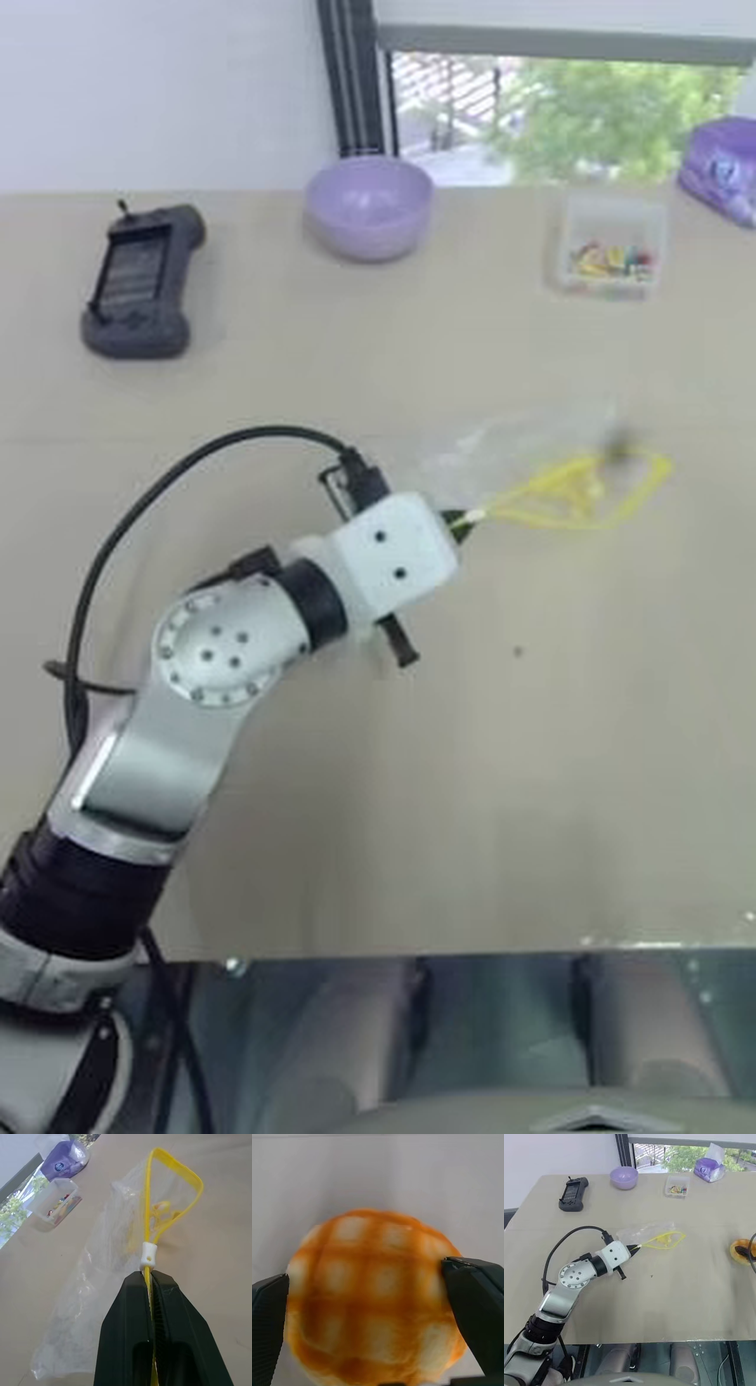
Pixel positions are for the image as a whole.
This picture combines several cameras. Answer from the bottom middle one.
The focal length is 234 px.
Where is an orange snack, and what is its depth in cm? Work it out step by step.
Position in the image: (370, 1302)
Endpoints: (287, 1303), (446, 1296)
Apparent span = √((446 − 287)² + (1303 − 1296)²) = 159 px
True span ≈ 6.2 cm
Distance from the camera = focal length × true span / apparent span = 234 × 6.2 / 159 = 9.1 cm
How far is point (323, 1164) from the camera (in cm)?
14.5
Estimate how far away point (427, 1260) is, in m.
0.092
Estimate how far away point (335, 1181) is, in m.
0.139
